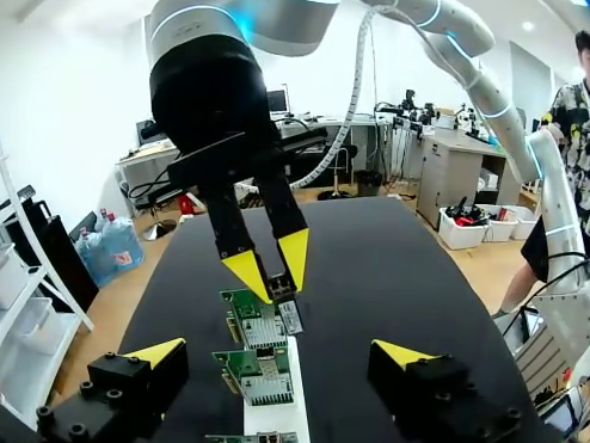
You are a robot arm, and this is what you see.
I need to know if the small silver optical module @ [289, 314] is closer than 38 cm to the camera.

yes

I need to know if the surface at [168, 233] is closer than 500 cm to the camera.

yes

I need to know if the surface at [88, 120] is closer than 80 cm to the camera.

no

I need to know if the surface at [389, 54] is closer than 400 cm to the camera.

yes

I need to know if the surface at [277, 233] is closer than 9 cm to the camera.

no

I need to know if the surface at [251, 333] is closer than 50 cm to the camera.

yes

